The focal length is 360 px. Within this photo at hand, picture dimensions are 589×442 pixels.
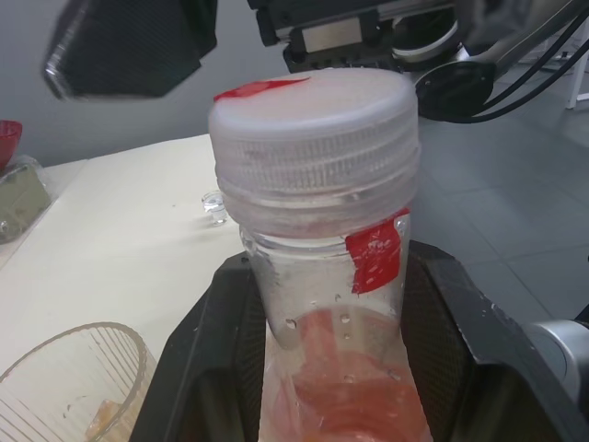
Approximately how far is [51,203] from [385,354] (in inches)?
22.13

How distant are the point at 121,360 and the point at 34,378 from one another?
0.117 ft

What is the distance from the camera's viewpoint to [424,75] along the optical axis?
11.18 inches

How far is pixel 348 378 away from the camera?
3.33 inches

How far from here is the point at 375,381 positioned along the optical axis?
8.5cm

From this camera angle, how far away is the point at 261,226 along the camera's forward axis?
0.06m

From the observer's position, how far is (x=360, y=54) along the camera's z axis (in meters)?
0.12

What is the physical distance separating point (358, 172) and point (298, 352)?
46mm

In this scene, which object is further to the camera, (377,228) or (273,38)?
(273,38)

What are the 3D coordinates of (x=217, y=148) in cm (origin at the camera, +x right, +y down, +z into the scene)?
(-1.3, -1.2, 6.0)

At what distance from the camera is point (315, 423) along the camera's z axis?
0.09m

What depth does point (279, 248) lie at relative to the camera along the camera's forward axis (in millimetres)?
64

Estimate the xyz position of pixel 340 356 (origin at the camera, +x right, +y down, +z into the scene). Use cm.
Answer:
(1.0, 3.0, 8.0)

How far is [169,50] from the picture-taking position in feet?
0.29

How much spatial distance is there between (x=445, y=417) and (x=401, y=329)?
0.072ft

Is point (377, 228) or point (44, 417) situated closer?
point (377, 228)

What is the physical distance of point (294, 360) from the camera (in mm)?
85

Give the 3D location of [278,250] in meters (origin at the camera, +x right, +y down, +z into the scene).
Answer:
(-0.003, 0.005, 0.065)

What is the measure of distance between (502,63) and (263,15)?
0.21 m

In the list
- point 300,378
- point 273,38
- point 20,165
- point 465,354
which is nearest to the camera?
point 465,354

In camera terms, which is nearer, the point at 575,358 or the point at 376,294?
the point at 376,294

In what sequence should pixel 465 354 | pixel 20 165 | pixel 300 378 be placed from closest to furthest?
pixel 465 354 < pixel 300 378 < pixel 20 165

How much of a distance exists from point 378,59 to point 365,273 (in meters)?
0.09
